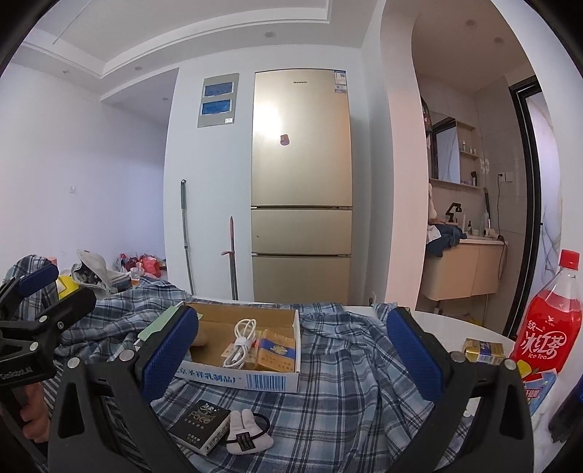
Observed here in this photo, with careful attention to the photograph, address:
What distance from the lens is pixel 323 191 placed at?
1100 mm

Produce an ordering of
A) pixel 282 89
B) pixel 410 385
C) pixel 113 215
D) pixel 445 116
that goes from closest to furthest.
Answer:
1. pixel 410 385
2. pixel 282 89
3. pixel 445 116
4. pixel 113 215

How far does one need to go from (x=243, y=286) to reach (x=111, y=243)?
6.855 ft

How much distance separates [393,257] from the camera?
47.27 inches

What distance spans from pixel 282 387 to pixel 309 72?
1.369 meters

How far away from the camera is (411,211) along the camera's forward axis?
3.768 ft

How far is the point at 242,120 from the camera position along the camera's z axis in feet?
5.084

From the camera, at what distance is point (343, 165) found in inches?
42.26

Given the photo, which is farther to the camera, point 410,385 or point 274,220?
point 274,220

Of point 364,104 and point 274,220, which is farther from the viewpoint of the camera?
point 364,104

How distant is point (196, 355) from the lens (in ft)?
1.000

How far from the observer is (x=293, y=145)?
1.073 m

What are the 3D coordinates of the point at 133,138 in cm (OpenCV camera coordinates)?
(-229.0, -152.2, 240.9)

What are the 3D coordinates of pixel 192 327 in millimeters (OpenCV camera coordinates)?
(-47, 41, 96)

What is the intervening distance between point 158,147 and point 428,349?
3.982 meters

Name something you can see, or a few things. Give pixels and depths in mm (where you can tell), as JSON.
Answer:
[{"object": "small gold carton", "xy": [483, 351]}, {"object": "gold refrigerator", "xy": [301, 182], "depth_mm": 1100}, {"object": "red iced-tea bottle", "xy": [550, 320]}, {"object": "bare white tabletop", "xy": [456, 324], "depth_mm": 374}, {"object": "white plush hair tie", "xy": [248, 433]}]

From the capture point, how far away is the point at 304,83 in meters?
1.007

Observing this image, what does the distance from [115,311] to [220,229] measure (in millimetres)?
1386
